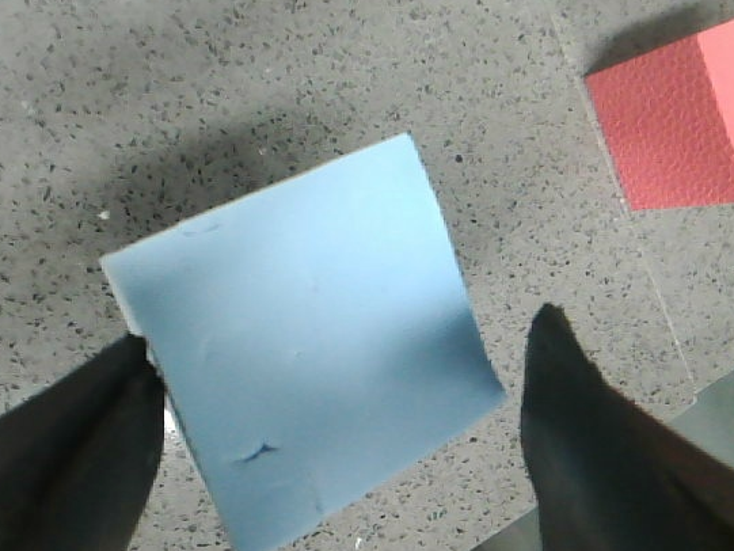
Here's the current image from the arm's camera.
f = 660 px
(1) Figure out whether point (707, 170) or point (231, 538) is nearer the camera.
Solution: Point (231, 538)
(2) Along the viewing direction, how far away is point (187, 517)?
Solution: 0.23m
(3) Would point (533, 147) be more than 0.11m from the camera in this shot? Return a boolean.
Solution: True
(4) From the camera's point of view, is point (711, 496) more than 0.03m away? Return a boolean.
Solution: True
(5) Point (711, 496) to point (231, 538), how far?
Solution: 0.08m
